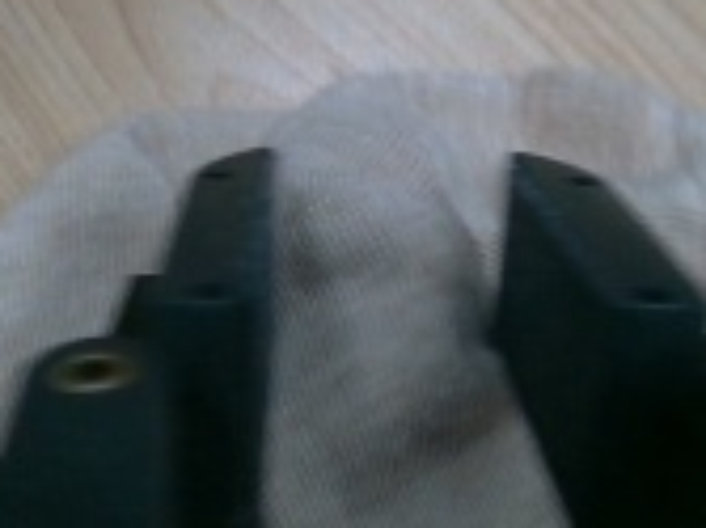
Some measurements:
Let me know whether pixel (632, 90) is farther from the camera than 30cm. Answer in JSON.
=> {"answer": false}
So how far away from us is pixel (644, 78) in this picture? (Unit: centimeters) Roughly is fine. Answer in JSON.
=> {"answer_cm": 14}
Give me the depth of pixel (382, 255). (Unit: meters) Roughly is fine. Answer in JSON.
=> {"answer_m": 0.10}
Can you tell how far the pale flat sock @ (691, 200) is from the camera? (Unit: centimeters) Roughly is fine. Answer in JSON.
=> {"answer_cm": 11}
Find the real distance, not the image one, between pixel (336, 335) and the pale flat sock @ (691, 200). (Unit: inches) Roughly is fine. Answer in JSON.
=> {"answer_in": 2}
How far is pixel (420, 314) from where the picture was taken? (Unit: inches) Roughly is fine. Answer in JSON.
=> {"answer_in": 4}
